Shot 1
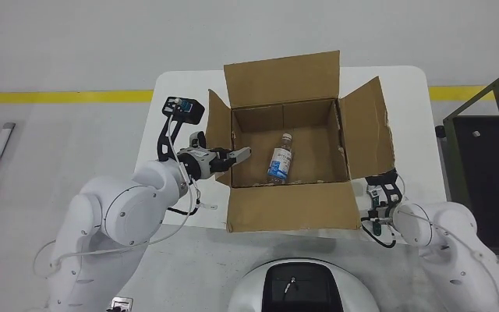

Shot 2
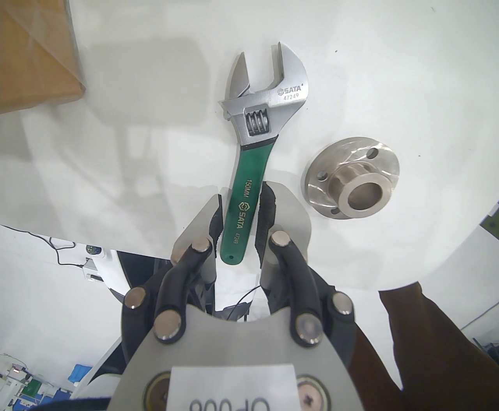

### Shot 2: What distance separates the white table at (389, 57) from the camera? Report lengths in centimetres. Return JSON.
{"answer_cm": 8.6}

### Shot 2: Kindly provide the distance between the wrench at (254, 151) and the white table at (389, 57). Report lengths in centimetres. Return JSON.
{"answer_cm": 8.5}

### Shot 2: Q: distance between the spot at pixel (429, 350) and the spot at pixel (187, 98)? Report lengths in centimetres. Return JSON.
{"answer_cm": 65.7}

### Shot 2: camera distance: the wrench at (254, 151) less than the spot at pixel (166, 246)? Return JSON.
{"answer": true}

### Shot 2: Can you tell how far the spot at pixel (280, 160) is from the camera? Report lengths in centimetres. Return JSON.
{"answer_cm": 11.9}

